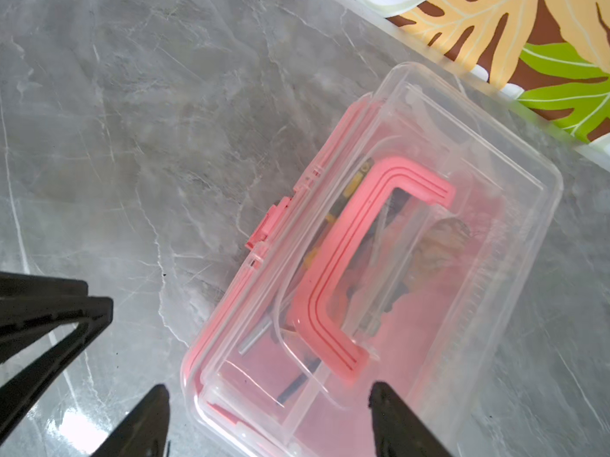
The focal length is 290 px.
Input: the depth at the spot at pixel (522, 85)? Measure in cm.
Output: The camera is 41.3cm from the spot at pixel (522, 85).
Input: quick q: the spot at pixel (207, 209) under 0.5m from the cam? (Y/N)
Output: Y
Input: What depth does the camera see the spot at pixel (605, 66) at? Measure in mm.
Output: It's about 363mm away.
